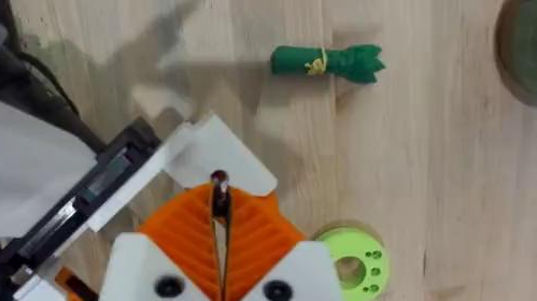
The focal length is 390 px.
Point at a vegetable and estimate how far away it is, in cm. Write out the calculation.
Position in the image: (328, 61)
Edge pixels: (270, 65), (384, 64)
Apparent size = √((384 - 270)² + (65 - 64)²) = 114 px
Real size ≈ 9.8 cm
Depth = focal length · real size / apparent size = 390 · 9.8 / 114 = 33.5 cm
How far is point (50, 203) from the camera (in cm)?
18.6
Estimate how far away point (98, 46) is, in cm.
36.2
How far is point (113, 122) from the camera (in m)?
0.380
